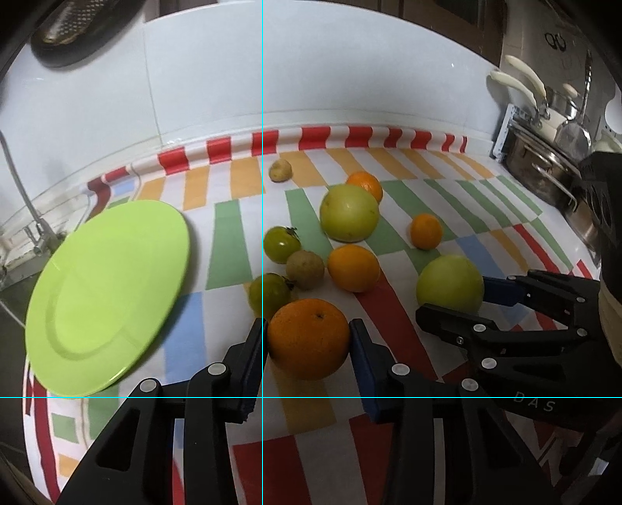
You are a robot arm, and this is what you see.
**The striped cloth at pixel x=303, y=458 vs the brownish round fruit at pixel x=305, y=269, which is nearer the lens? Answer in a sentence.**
Of the two, the striped cloth at pixel x=303, y=458 and the brownish round fruit at pixel x=305, y=269, the one nearest the camera is the striped cloth.

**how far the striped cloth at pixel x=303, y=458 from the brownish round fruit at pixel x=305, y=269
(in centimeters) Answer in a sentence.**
The straight-line distance between the striped cloth at pixel x=303, y=458 and the brownish round fruit at pixel x=305, y=269 is 11.8 cm.

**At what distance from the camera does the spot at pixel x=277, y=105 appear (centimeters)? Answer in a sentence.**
Measured from the camera, the spot at pixel x=277, y=105 is 28.8 cm away.

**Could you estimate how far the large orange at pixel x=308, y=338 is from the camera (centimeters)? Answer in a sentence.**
From where the picture was taken, the large orange at pixel x=308, y=338 is about 9.9 cm away.

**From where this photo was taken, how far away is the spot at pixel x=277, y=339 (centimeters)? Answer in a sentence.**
By my estimate, the spot at pixel x=277, y=339 is 10.2 cm from the camera.

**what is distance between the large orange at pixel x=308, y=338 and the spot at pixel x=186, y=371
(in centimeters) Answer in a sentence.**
Between the large orange at pixel x=308, y=338 and the spot at pixel x=186, y=371, the distance is 9.0 cm.

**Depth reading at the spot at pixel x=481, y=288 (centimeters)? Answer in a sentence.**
The photo places the spot at pixel x=481, y=288 at a depth of 12.7 cm.

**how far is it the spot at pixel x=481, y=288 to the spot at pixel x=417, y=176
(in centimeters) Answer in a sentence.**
The straight-line distance between the spot at pixel x=481, y=288 and the spot at pixel x=417, y=176 is 22.7 cm.

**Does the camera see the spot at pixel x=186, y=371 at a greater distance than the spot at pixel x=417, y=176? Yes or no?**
no

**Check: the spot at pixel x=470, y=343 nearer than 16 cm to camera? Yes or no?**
yes

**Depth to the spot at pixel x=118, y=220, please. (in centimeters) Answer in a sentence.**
In this image, the depth of the spot at pixel x=118, y=220 is roughly 20.4 cm.

